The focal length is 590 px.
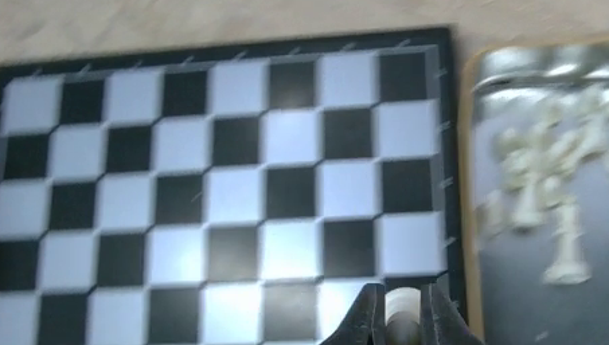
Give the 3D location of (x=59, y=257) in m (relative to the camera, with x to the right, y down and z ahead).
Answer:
(-0.133, 0.048, 0.346)

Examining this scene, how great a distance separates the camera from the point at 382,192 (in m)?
0.31

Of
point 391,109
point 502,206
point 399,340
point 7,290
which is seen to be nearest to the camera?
point 399,340

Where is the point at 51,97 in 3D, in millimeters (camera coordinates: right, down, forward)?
(-145, -43, 380)

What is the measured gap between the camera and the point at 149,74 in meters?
0.37

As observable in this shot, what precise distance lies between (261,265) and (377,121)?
0.10m

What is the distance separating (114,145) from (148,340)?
113 mm

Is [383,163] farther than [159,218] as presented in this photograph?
No

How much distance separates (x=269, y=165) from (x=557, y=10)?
19.0 centimetres

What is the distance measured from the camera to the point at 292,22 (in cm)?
37.5

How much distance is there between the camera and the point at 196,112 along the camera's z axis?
35.2 centimetres

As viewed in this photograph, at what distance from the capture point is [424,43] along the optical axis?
1.082 feet

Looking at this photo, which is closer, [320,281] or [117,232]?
[320,281]

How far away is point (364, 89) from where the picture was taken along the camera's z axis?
330 millimetres

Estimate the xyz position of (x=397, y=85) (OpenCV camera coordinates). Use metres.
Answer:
(0.052, -0.048, 0.326)

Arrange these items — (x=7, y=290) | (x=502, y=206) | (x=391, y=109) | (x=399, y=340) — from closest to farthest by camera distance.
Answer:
1. (x=399, y=340)
2. (x=502, y=206)
3. (x=391, y=109)
4. (x=7, y=290)

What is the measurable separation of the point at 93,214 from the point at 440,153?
19.5 centimetres

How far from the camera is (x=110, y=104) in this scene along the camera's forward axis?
14.49 inches

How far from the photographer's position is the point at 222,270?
12.56 inches

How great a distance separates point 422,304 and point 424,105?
0.692 ft

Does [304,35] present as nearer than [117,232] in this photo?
No

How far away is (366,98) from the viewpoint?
0.33 m
